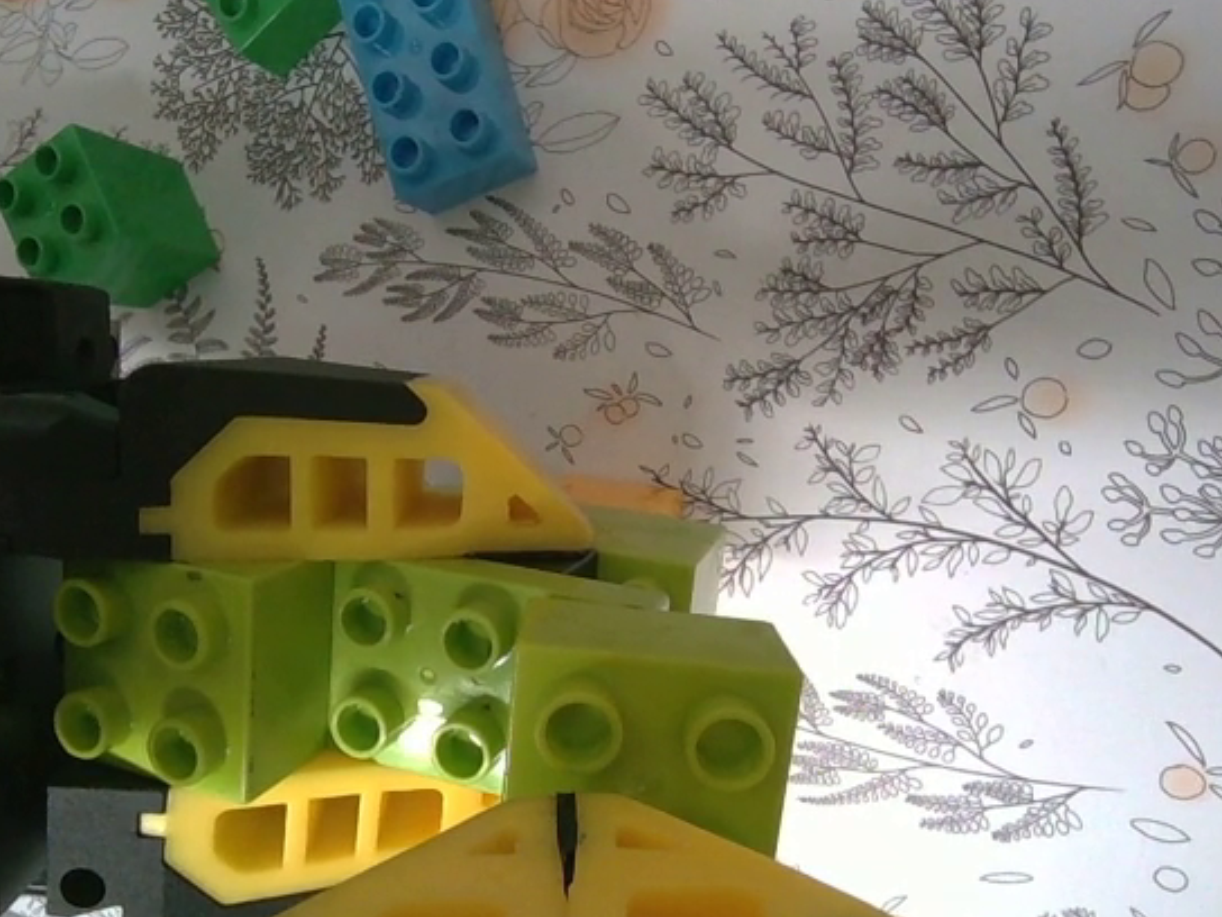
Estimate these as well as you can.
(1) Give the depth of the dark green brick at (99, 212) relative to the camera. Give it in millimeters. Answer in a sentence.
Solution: Relative to the camera, the dark green brick at (99, 212) sits at a depth of 215 millimeters.
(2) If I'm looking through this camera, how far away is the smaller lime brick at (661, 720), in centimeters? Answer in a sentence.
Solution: The z-distance from the camera to the smaller lime brick at (661, 720) is 9.5 centimeters.
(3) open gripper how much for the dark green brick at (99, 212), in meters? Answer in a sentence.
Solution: From the image, the width of the dark green brick at (99, 212) is estimated at 0.050 meters.
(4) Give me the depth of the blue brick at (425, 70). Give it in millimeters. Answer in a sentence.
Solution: In camera coordinates, the blue brick at (425, 70) has a depth of 204 millimeters.
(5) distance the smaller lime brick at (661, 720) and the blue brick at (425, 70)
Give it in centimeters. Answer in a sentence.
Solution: distance from the smaller lime brick at (661, 720) to the blue brick at (425, 70) is roughly 17.0 centimeters
